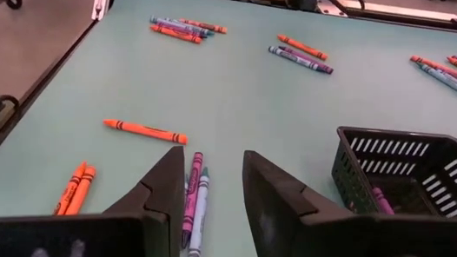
Answer with one object name: which is closer to the gripper's fingertips, the blue crayon at (195, 253) or the purple crayon at (198, 156)? the blue crayon
How should the orange crayon at (179, 138) be displaced, using the camera's left/right, up/down and forward/back directions, so that it sits where the blue crayon at (195, 253) is? right by 14 millimetres / down by 75 millimetres / back by 84 millimetres
